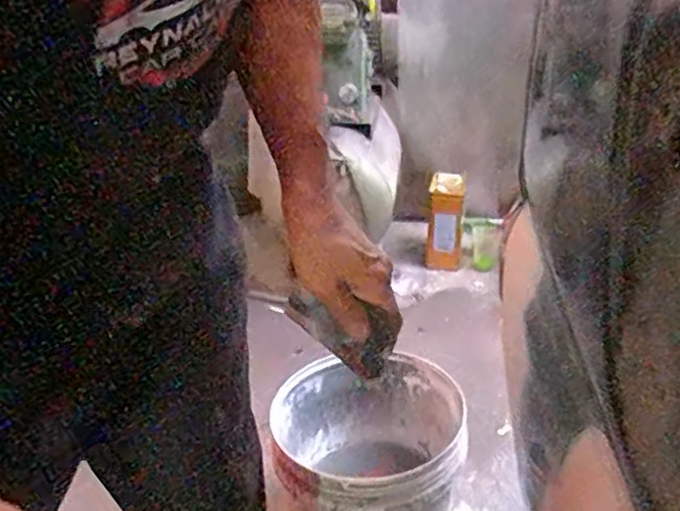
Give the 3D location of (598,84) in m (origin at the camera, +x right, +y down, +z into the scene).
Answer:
(0.191, -0.126, 0.483)

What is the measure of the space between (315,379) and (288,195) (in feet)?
2.015

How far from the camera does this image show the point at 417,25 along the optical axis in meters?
2.080

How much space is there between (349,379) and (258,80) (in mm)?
700

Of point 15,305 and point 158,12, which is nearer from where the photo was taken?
point 158,12

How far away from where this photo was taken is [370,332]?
55.3 centimetres

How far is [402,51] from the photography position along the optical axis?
2124mm

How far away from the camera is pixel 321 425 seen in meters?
1.136

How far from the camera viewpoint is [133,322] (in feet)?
1.451

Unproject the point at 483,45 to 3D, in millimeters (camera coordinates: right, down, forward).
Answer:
(433, -627, 2000)

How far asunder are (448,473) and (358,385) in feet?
0.798

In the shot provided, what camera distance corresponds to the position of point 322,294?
0.556 meters

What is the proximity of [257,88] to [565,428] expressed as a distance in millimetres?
330

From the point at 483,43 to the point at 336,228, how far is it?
1.641m

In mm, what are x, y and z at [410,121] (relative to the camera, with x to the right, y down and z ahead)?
(229, -432, 2166)

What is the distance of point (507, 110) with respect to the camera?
6.599 ft

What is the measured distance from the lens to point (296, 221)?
21.44 inches

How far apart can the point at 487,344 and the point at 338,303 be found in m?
1.276

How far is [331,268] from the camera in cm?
54.6

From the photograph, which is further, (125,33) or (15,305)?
(15,305)
